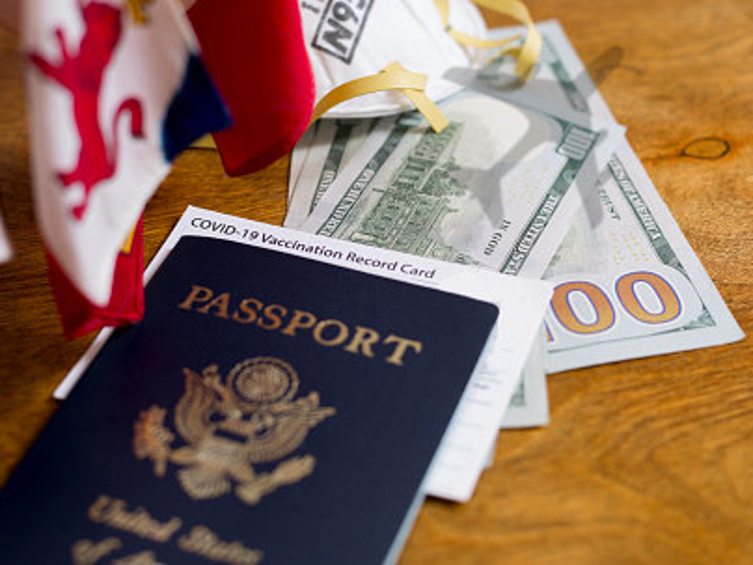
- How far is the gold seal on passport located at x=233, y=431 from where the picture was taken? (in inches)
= 12.4
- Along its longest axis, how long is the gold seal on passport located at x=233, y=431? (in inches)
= 1.9
